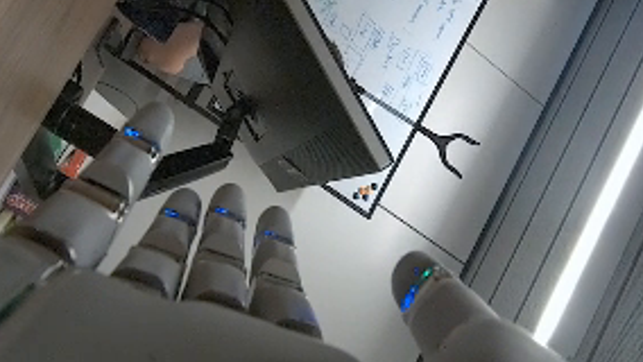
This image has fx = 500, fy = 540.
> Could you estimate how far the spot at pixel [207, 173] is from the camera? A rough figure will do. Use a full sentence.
From where the picture was taken, the spot at pixel [207, 173] is about 0.86 m away.
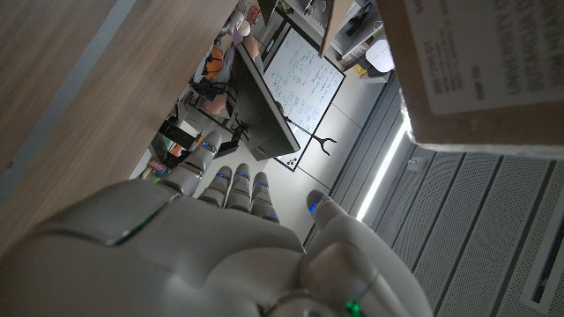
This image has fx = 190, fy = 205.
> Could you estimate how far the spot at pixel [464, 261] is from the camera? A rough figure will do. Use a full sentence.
From where the picture was taken, the spot at pixel [464, 261] is about 1.11 m away.
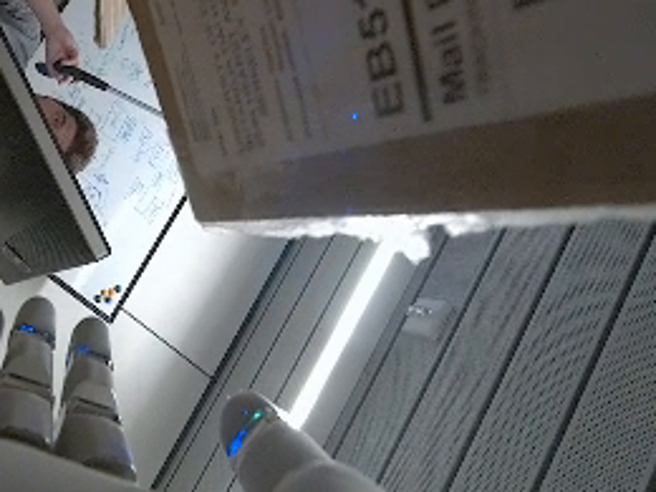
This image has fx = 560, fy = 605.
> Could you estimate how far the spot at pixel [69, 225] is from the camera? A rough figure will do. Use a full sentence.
From where the picture was taken, the spot at pixel [69, 225] is about 0.68 m away.
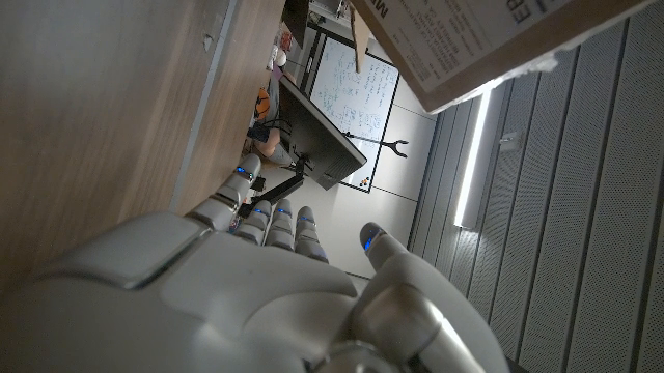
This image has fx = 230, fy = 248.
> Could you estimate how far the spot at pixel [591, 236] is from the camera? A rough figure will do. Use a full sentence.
From where the picture was taken, the spot at pixel [591, 236] is about 1.09 m away.
